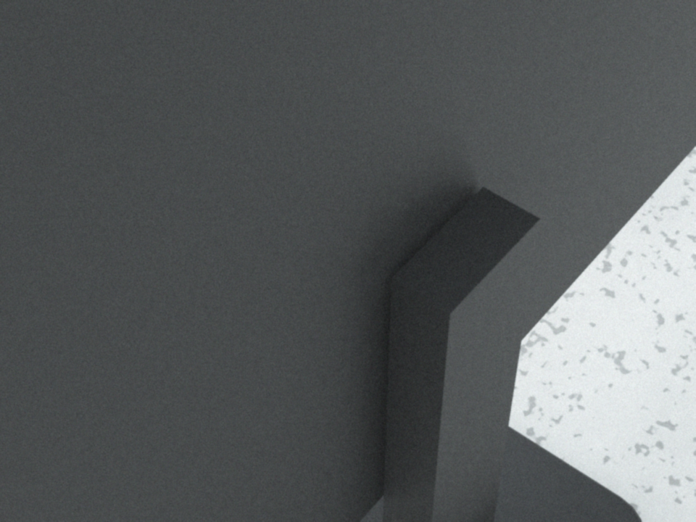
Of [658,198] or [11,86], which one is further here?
[658,198]

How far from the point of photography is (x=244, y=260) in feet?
1.343

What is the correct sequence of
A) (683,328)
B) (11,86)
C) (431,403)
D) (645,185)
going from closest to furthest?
(11,86) < (431,403) < (645,185) < (683,328)

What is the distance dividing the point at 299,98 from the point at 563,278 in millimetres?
310

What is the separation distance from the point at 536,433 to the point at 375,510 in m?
0.104

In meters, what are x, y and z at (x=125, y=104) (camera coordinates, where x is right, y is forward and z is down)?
(-0.050, 0.326, -0.035)

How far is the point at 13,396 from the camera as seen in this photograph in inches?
13.70

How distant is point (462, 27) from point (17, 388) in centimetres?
18.6

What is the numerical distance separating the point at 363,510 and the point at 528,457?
0.188 m

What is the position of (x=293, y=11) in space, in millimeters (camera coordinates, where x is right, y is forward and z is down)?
(-14, 365, -63)

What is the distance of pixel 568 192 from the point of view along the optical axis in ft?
2.019

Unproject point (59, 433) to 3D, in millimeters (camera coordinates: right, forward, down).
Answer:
(-75, 374, 45)

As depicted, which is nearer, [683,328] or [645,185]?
[645,185]

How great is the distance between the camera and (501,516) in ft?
2.448

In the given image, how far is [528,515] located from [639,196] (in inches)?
6.86

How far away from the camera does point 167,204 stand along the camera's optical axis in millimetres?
362

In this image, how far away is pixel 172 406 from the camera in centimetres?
41.7

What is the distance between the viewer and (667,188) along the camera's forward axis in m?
0.908

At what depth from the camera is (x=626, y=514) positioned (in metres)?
0.747

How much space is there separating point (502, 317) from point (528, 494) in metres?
0.242

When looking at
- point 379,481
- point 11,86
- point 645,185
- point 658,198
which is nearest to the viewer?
point 11,86

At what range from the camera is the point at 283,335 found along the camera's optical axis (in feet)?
1.493
